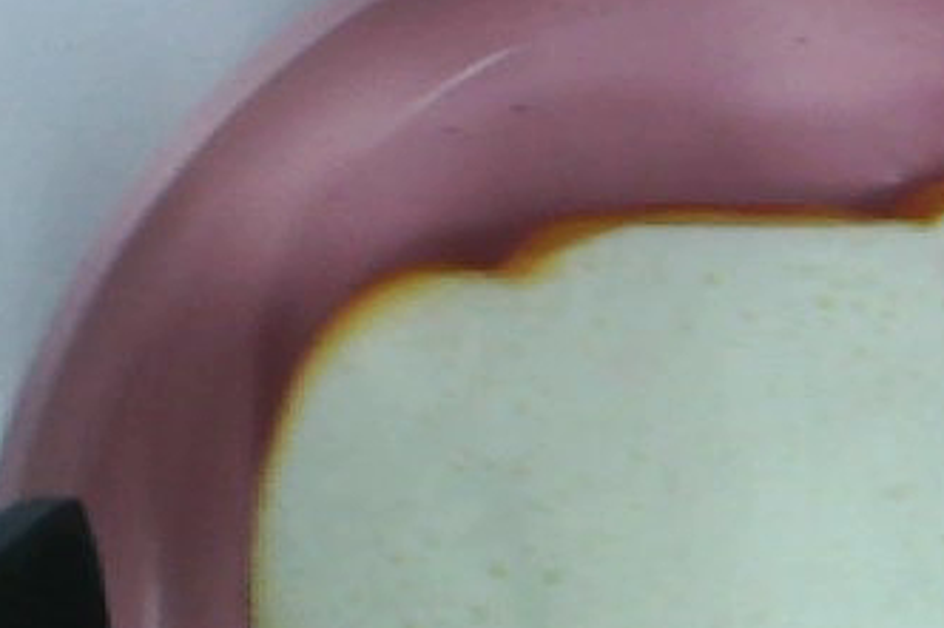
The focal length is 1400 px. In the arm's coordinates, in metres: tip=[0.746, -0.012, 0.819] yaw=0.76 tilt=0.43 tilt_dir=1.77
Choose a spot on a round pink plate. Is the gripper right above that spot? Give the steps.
Round pink plate: pixel (709, 35)
Spot straight below the gripper: (548, 474)
Gap right in the image: about 0.026 m
Gap up in the image: about 0.058 m
Image right, in the arm's axes = (cos(yaw), sin(yaw)) = (cos(0.76), sin(0.76)) = (0.725, 0.689)
Image up, in the arm's axes = (-sin(yaw), cos(yaw)) = (-0.689, 0.725)
Move = gap right * image right + gap up * image up = 0.026 * (0.725, 0.689) + 0.058 * (-0.689, 0.725) = (-0.021, 0.060) m
Goal = tip + move = (0.746, -0.012) + (-0.021, 0.060) = (0.725, 0.048) m
Length of the move = sqrt((-0.021)^2 + 0.060^2) = 0.064 m
Lined up (within 0.02 m)? 0.064 >= 0.02, so no
